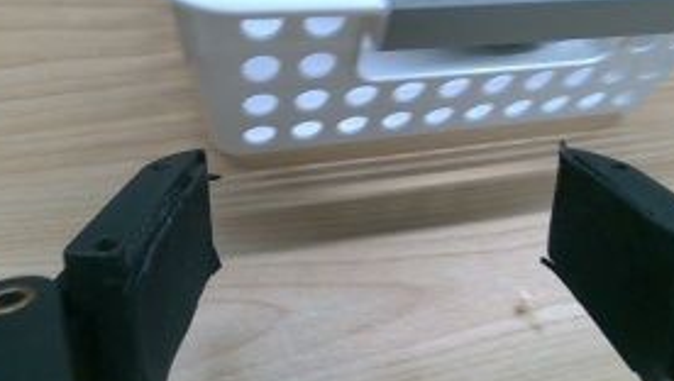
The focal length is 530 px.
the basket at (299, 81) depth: 5.2 inches.
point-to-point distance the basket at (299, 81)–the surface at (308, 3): 1.3 inches.
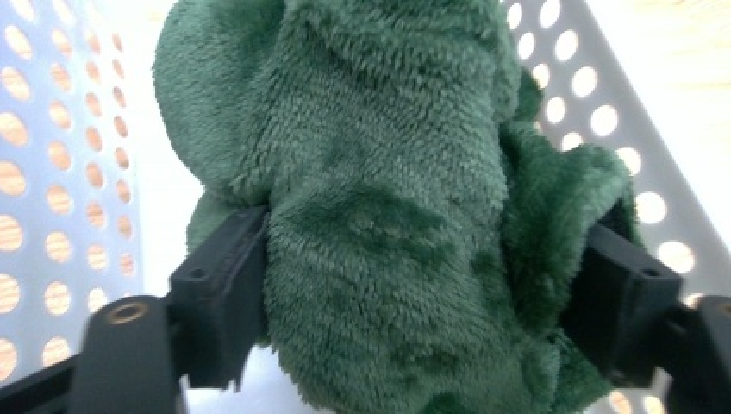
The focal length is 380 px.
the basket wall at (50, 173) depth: 4.1 inches.
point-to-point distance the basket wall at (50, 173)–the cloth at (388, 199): 3.9 inches.
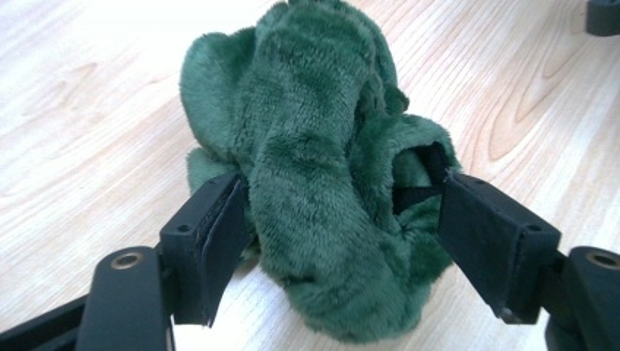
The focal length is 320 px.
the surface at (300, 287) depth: 4.3 inches.
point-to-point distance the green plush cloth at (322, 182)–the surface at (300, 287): 1.5 inches.
